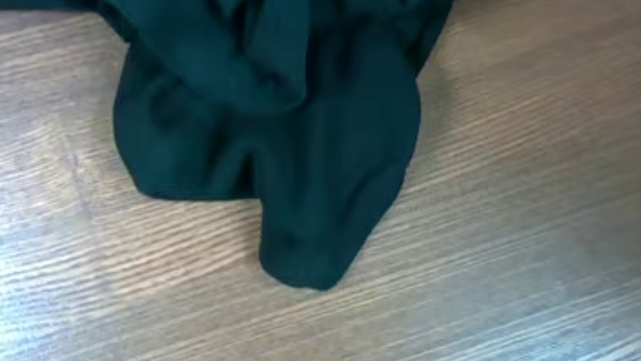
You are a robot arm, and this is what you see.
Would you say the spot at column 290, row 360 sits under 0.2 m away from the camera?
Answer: no
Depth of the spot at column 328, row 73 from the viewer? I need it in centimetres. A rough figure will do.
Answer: Roughly 28 cm.
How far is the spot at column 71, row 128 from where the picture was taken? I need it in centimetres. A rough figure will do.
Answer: Roughly 30 cm.
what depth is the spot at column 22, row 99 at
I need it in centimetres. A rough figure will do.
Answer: 30 cm, roughly.
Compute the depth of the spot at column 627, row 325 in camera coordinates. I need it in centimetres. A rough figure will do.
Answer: Estimated at 32 cm.
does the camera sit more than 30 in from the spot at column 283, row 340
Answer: no
